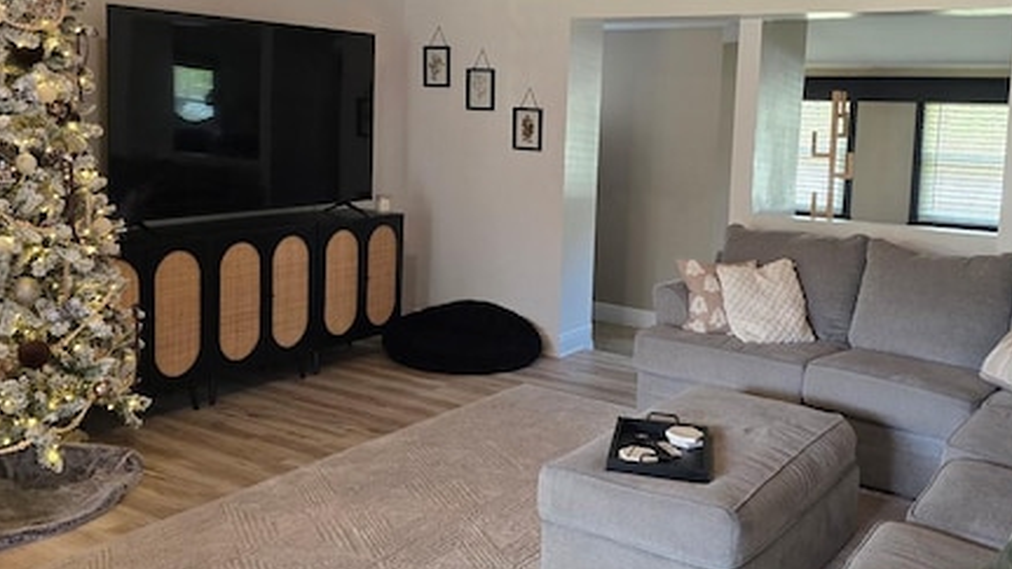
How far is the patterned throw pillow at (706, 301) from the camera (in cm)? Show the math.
Endpoints: (695, 259), (701, 334)
Actual size ≈ 34.6 cm
Apparent size = √((701 − 695)² + (334 − 259)²) = 75 px
Focal length ≈ 980 px
Depth = focal length × actual size ÷ apparent size = 980 × 34.6 ÷ 75 = 452.1 cm
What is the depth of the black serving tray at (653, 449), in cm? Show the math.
Endpoints: (609, 442), (714, 455)
Actual size ≈ 30.2 cm
Apparent size = √((714 − 609)² + (455 − 442)²) = 106 px
Depth = focal length × actual size ÷ apparent size = 980 × 30.2 ÷ 106 = 279.2 cm
